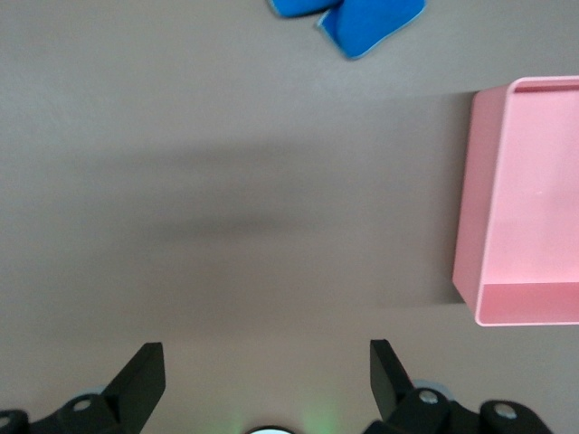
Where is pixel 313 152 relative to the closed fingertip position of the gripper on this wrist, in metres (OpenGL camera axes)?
(0.043, 0.156, -0.347)

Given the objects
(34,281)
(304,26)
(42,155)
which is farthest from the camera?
(34,281)

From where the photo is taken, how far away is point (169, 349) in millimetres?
623

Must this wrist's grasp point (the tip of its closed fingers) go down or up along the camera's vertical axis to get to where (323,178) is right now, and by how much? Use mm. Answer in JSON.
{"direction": "up", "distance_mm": 119}

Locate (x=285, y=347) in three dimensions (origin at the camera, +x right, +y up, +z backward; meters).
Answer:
(-0.011, -0.229, -0.618)

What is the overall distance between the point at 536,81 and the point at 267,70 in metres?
0.328

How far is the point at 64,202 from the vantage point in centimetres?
54.2

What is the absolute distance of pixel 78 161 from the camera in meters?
0.522

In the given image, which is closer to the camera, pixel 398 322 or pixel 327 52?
pixel 327 52

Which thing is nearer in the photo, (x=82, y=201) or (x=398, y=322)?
(x=82, y=201)

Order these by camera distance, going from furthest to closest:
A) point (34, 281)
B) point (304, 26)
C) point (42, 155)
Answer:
point (34, 281)
point (42, 155)
point (304, 26)

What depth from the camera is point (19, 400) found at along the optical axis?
667 millimetres

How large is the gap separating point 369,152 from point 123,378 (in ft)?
1.485

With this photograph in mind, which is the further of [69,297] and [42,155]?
[69,297]

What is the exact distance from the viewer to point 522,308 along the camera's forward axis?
0.512m

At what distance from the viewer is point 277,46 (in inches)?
18.44

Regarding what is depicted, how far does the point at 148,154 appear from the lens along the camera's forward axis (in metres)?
0.516

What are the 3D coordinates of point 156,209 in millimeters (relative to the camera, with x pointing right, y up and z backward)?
(-209, 14, -543)

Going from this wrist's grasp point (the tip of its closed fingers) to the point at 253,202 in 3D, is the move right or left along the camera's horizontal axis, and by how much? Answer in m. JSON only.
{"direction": "left", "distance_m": 0.047}

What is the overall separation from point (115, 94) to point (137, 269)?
274mm

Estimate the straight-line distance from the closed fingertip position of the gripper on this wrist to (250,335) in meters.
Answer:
0.475

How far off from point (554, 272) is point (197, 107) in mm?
615

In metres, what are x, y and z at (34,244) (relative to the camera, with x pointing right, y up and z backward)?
(-0.419, -0.043, -0.565)

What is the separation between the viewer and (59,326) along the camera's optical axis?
614mm

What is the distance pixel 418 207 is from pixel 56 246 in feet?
1.906

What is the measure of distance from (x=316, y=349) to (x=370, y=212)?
0.874 feet

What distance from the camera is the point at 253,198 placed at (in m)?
0.534
